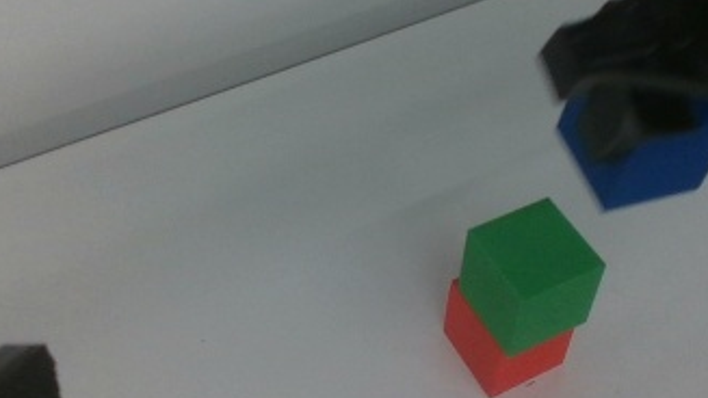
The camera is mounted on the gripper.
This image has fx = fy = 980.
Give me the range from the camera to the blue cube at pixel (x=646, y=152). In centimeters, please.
35.6
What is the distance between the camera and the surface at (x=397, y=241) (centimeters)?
60.0
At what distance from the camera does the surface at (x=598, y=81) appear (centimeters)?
33.9
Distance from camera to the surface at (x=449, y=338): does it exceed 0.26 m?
Yes.
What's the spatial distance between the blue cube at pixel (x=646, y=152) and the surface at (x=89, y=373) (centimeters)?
32.7
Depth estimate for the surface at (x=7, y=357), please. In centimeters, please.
11.3
